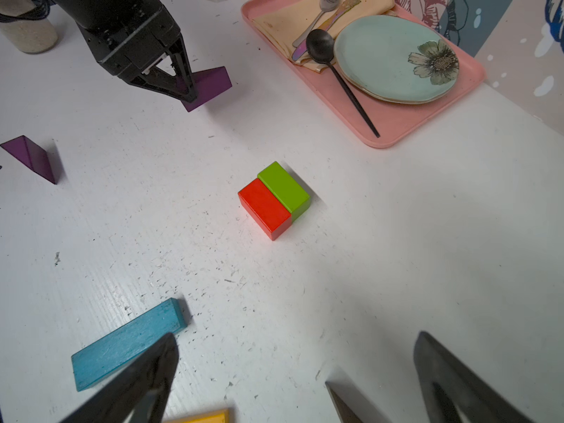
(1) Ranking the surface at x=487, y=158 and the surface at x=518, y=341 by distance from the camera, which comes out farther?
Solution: surface at x=487, y=158
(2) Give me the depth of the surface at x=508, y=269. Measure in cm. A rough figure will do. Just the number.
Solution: 25
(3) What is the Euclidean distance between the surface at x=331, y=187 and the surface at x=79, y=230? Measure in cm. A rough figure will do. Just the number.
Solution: 30
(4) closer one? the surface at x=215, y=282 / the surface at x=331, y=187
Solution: surface at x=215, y=282
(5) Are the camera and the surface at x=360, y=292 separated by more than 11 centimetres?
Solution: yep
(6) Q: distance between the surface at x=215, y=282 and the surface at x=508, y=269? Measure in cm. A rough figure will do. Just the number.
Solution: 33
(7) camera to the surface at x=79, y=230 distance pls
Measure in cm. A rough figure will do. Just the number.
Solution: 29
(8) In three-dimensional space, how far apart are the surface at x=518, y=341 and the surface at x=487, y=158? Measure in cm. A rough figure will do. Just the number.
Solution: 22
